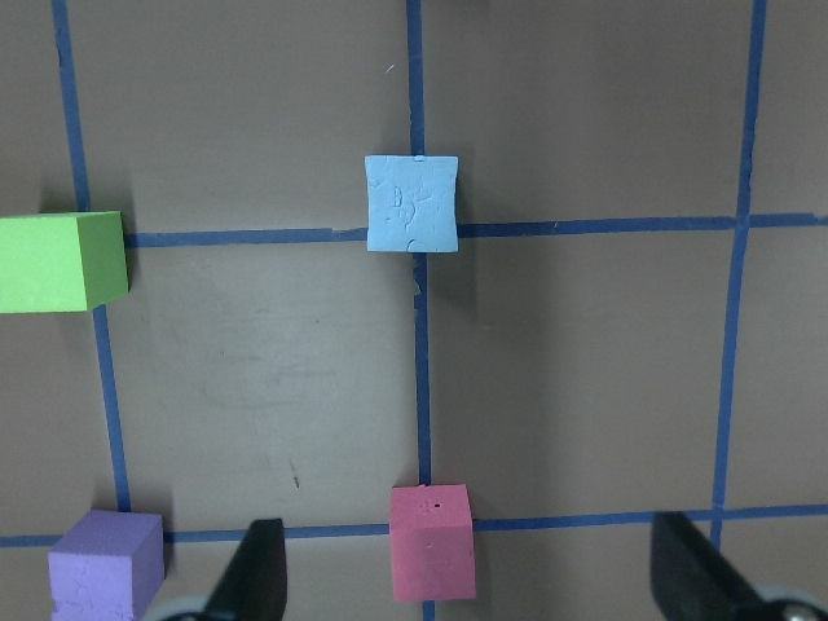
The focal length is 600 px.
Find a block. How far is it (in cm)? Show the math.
Location: (409, 188)
Edges: (411, 157), (411, 251)
Size in the image = 251 - 157 = 94 px
True size ≈ 5.8 cm
Depth = focal length · true size / size in the image = 600 · 5.8 / 94 = 37.0 cm
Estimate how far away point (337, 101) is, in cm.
41.8
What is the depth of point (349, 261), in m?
0.443
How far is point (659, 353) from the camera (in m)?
0.463
